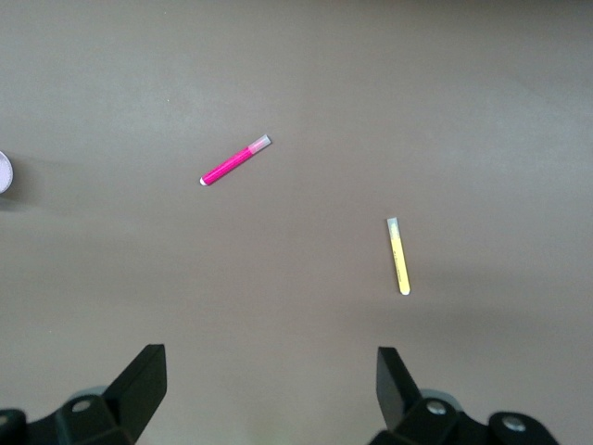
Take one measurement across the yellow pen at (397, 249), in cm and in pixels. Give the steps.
True size ≈ 13.6 cm
Edge pixels: (391, 218), (406, 295)
Size in pixels = √((406 - 391)² + (295 - 218)²) = 78 px
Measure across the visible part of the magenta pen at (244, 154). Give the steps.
True size ≈ 13.7 cm
Edge pixels: (200, 184), (269, 138)
Size in pixels = √((269 - 200)² + (184 - 138)²) = 83 px
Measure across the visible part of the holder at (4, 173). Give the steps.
True size ≈ 5.8 cm
Edge pixels: (6, 156), (6, 190)
Size in pixels = 190 - 156 = 34 px
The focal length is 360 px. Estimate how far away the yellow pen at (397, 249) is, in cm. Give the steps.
Distance from the camera = focal length · true size / size in pixels = 360 · 13.6 / 78 = 62.8 cm
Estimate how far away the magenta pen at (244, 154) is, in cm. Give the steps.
Distance from the camera = focal length · true size / size in pixels = 360 · 13.7 / 83 = 59.4 cm
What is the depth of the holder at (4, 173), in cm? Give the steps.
Distance from the camera = focal length · true size / size in pixels = 360 · 5.8 / 34 = 61.4 cm
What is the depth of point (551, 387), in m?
0.63
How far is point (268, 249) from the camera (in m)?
0.61
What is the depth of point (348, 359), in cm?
63.4
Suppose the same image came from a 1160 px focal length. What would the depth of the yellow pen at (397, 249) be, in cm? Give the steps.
Distance from the camera = focal length · true size / size in pixels = 1160 · 13.6 / 78 = 202.3 cm
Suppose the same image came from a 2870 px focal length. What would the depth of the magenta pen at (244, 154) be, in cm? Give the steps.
Distance from the camera = focal length · true size / size in pixels = 2870 · 13.7 / 83 = 473.7 cm
